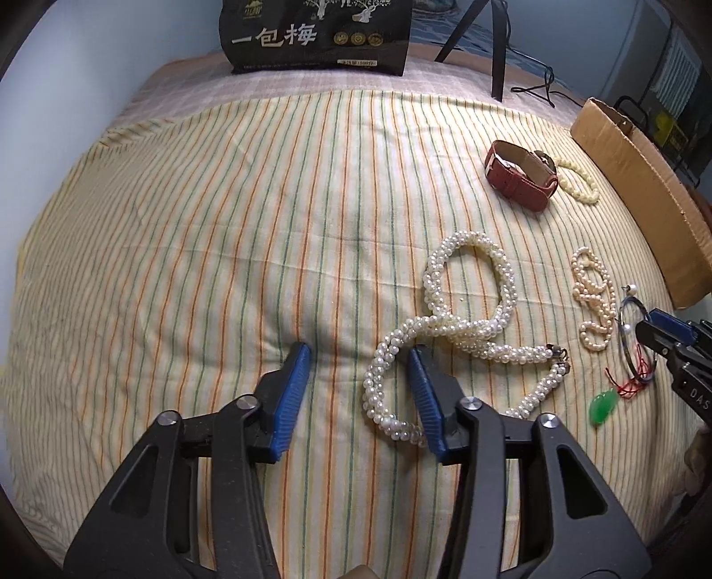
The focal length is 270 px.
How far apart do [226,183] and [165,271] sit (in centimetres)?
6.9

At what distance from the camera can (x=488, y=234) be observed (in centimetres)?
14.7

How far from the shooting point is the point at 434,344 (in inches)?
4.64

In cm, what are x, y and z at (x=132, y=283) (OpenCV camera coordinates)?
(-13.1, 0.1, 12.1)

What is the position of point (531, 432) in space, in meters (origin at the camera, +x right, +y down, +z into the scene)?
(0.053, 0.046, 0.061)

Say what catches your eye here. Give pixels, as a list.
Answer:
- thick white pearl necklace (467, 311)
- black printed bag (316, 35)

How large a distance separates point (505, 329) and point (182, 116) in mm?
332

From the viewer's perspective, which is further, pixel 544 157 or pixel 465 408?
pixel 544 157

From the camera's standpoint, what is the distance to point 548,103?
0.931 feet

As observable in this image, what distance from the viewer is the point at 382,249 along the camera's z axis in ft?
0.454

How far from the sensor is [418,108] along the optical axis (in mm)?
209

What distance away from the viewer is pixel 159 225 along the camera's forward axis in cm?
13.9

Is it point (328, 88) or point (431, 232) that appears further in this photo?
point (328, 88)

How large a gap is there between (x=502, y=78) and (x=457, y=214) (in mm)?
274

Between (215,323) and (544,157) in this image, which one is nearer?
(215,323)

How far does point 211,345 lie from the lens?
112mm

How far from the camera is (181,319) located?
0.116 m

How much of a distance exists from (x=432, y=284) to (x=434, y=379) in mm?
48
